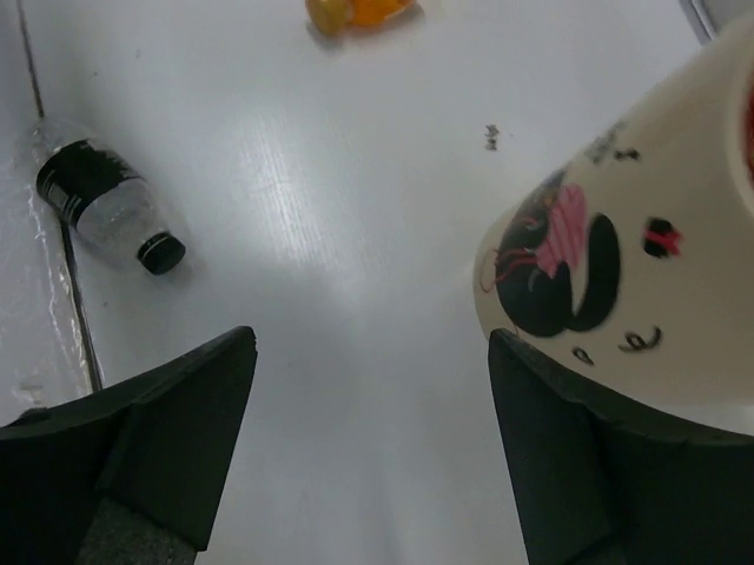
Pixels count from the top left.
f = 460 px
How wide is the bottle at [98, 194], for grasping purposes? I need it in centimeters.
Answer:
That'd be about 5.9 cm.
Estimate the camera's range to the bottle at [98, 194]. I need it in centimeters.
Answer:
About 32.6 cm from the camera.
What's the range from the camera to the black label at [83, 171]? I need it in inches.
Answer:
Maybe 12.7 in.
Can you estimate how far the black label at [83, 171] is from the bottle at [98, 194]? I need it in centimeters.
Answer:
Approximately 1.9 cm.
